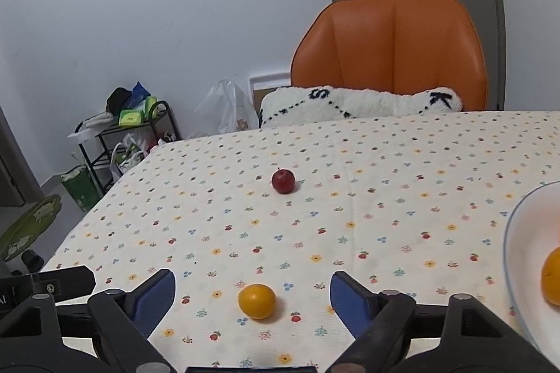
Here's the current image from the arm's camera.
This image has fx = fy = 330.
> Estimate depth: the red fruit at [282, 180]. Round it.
0.33 m
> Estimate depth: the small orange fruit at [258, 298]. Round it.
0.21 m
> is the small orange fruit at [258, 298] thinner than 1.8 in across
yes
